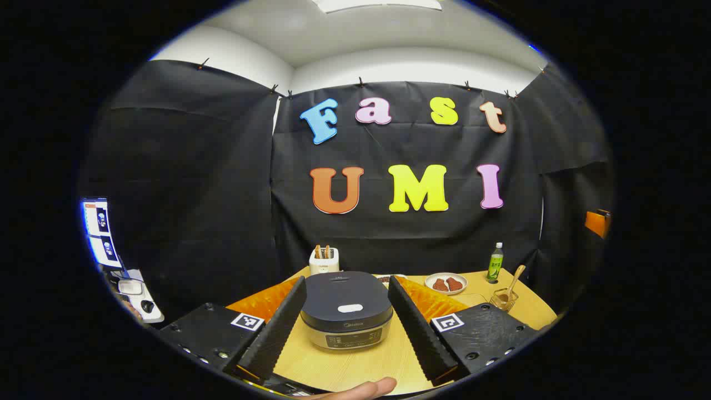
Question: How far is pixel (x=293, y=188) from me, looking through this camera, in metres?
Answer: 1.065

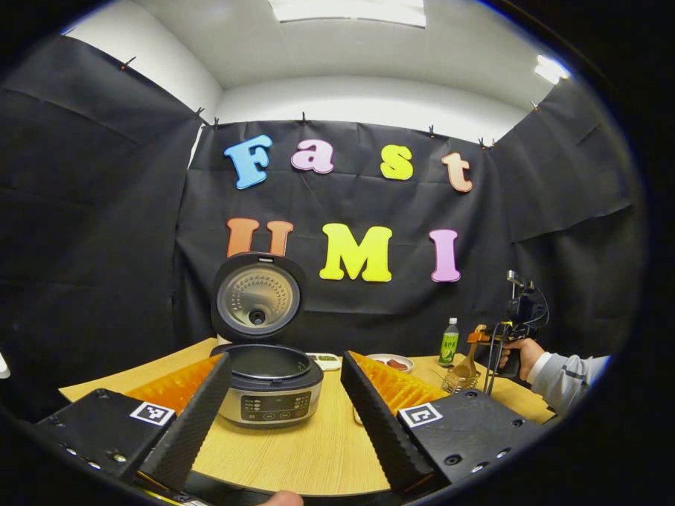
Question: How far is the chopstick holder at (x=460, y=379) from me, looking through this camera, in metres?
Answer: 0.457

